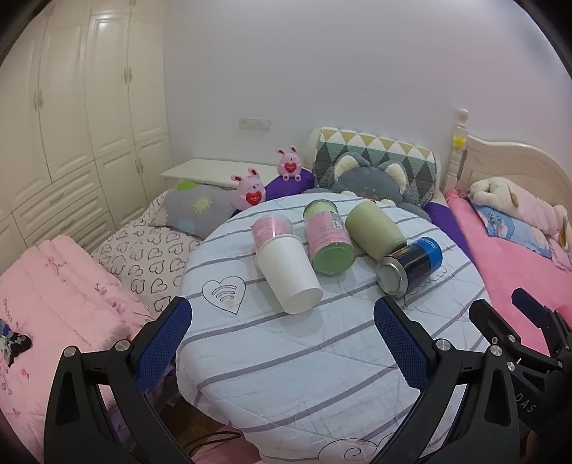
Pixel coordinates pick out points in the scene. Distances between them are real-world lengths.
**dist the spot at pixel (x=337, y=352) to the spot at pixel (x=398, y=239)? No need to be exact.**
19 cm

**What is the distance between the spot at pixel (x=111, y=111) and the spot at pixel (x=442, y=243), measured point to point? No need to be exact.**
200 cm

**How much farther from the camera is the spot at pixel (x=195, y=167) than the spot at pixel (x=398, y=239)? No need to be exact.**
119 cm

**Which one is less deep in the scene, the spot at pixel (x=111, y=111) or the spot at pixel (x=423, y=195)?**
The spot at pixel (x=423, y=195)

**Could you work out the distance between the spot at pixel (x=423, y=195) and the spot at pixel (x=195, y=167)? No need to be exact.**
150 cm

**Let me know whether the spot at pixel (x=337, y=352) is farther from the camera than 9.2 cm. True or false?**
True

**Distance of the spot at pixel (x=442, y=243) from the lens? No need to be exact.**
38 cm

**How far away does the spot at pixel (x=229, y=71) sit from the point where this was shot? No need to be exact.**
117 cm

